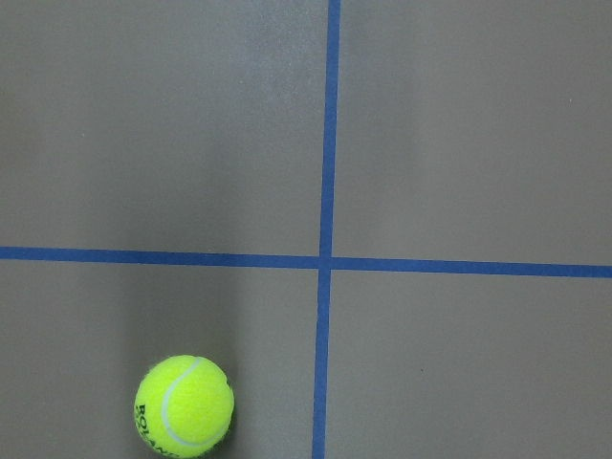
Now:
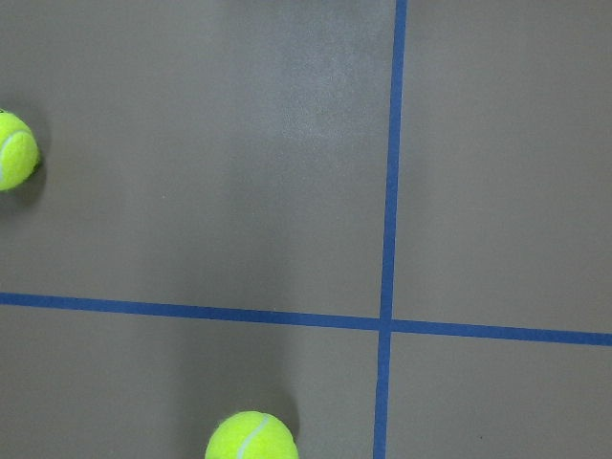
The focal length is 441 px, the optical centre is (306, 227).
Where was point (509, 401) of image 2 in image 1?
[449, 333]
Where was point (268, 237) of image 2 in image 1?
[200, 176]
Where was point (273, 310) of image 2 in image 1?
[208, 252]
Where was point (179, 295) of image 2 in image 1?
[107, 240]
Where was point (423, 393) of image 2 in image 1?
[363, 329]
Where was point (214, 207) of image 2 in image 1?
[140, 145]
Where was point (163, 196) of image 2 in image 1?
[83, 134]
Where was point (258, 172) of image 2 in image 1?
[187, 106]
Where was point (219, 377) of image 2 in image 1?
[154, 322]
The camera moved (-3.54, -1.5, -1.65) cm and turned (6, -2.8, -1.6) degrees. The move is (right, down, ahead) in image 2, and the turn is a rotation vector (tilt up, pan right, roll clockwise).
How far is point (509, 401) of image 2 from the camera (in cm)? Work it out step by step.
In image 1: (449, 333)
Lens distortion: small
Corrected for the turn = (449, 333) rotated by (-6, 2.8, 1.6) degrees = (474, 390)
Shift in x = 474 - 509 = -35 px
Pixels from centre = 474 - 306 = 168 px
Depth = (focal length × move right - pixels from centre × move ahead) / shift = (441 × (-3.54) - 168 × (-1.65)) / (-35) = (-1561.14 - (-277.2)) / (-35) = -1283.94 / (-35) = 36.7 cm
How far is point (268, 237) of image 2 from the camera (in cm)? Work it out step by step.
In image 1: (200, 176)
Lens distortion: small
Corrected for the turn = (200, 176) rotated by (-6, 2.8, 1.6) degrees = (224, 220)
Shift in x = 224 - 268 = -44 px
Pixels from centre = 224 - 306 = -82 px
Depth = (focal length × move right - pixels from centre × move ahead) / shift = (441 × (-3.54) - (-82) × (-1.65)) / (-44) = (-1561.14 - 135.3) / (-44) = -1696.44 / (-44) = 38.6 cm
